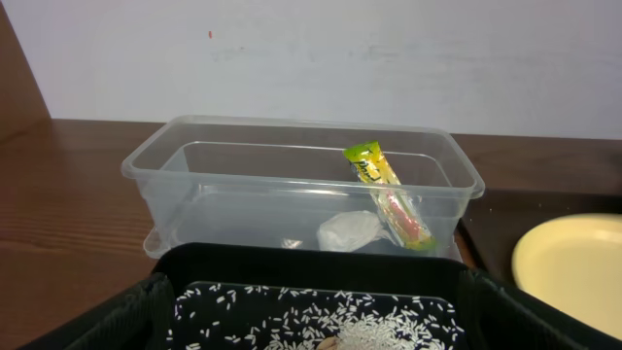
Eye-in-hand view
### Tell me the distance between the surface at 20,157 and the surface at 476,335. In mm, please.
about 662 millimeters

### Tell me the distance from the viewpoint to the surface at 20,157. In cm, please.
about 49.8 centimeters

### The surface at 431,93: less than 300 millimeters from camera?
no

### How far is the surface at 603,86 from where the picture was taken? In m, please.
about 0.550 meters

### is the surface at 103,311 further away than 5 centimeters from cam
yes

